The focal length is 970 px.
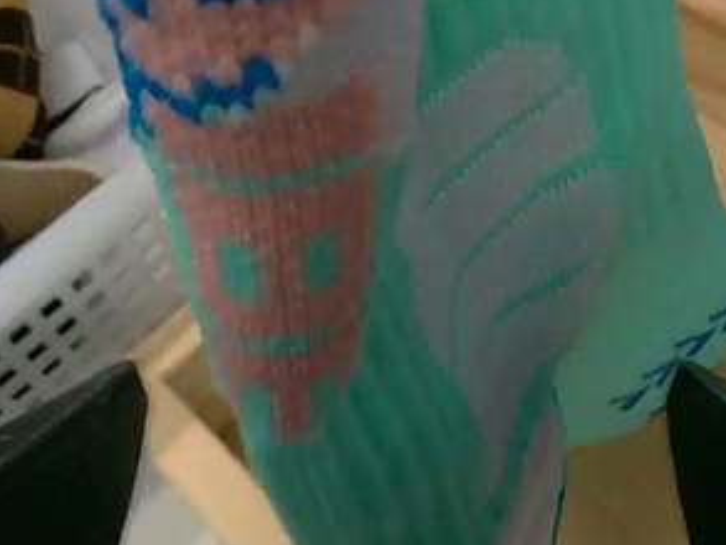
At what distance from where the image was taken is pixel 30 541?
10.9cm

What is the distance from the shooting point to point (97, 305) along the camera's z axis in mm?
272

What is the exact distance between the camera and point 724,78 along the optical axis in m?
0.336

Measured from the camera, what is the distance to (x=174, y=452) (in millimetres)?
259

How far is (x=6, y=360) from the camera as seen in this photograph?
10.14 inches

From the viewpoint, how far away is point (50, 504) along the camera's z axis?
114mm

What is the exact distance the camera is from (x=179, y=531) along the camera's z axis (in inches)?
11.84

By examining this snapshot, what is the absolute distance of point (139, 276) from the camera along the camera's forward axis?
27.8 cm

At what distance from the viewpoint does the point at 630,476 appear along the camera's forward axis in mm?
277
